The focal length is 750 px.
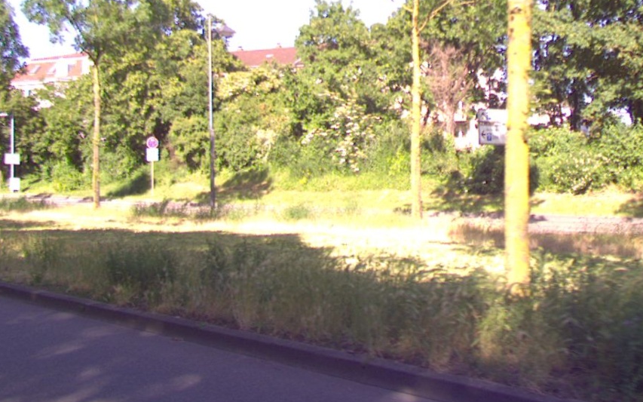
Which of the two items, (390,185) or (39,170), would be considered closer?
(390,185)

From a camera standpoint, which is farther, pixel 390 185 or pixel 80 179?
pixel 80 179

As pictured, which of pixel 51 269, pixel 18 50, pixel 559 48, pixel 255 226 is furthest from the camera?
pixel 18 50

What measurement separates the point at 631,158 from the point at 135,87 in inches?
1185

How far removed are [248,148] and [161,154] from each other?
32.1 ft

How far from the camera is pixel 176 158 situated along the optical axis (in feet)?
156

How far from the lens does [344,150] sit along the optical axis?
36.2 m

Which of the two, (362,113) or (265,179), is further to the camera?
(265,179)

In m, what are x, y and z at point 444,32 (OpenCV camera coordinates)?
(7.35, -9.77, 43.99)

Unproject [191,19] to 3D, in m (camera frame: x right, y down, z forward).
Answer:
(-8.78, -12.02, 51.66)

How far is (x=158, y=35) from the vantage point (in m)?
30.3

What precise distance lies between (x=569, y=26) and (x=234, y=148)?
66.8 ft

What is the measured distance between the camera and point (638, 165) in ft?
83.6

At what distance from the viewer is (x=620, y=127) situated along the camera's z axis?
2699cm

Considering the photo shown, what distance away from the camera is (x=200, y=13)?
5079 centimetres

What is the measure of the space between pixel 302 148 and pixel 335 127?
539 centimetres

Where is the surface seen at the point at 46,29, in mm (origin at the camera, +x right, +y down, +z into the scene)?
(-9686, -5918, 27266)

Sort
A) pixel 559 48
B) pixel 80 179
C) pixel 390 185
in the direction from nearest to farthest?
pixel 559 48 → pixel 390 185 → pixel 80 179

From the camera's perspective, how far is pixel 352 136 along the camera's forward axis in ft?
118

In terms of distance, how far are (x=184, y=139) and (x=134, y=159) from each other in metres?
9.75

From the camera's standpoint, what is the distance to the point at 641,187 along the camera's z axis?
2495 centimetres

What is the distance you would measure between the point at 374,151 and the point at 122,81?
69.7ft

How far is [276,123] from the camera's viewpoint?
4293 centimetres
